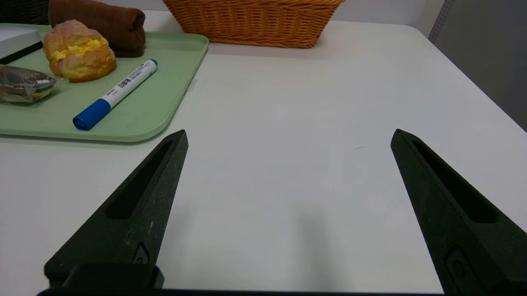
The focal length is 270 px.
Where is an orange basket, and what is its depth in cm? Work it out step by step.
Position in the image: (255, 22)
Endpoints: (178, 24), (327, 24)
Size in the image = 327 − 178 = 149 px
Actual size ≈ 23.6 cm
Depth = focal length × actual size ÷ size in the image = 270 × 23.6 ÷ 149 = 42.8 cm
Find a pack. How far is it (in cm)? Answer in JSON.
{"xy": [22, 84], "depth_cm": 27.8}
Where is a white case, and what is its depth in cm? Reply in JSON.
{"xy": [16, 41], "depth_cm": 37.1}
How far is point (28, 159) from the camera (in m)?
0.238
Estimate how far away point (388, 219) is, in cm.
20.8
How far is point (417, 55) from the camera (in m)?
0.446
